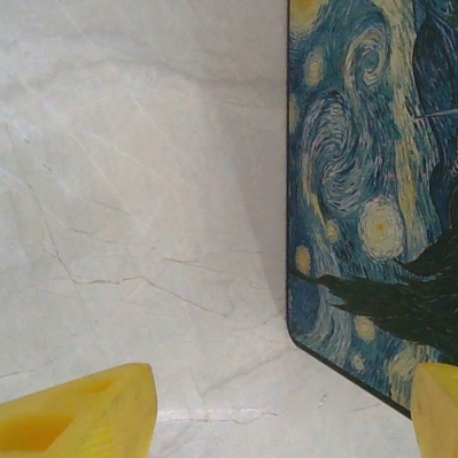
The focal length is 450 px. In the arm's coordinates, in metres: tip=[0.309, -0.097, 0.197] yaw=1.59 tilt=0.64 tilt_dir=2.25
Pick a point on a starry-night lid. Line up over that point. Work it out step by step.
Starry-night lid: at (433, 53)
Spot straight below the gripper: (117, 259)
Error right in the picture ≈ 0.099 m
Error up in the picture ≈ 0.092 m
Picture right, in the arm's axes = (cos(yaw), sin(yaw)) = (cos(1.59), sin(1.59)) = (-0.019, 1.000)
Picture up, in the arm's axes = (-sin(yaw), cos(yaw)) = (-1.000, -0.019)
Move = error right × picture right + error up × picture up = 0.099 × (-0.019, 1.000) + 0.092 × (-1.000, -0.019) = (-0.094, 0.097) m
Goal = tip + move = (0.309, -0.097) + (-0.094, 0.097) = (0.215, 0.000) m
Length of the move = √((-0.094)² + 0.097²) = 0.135 m
Already lined up (within 0.02 m)? 0.135 ≥ 0.02, so no
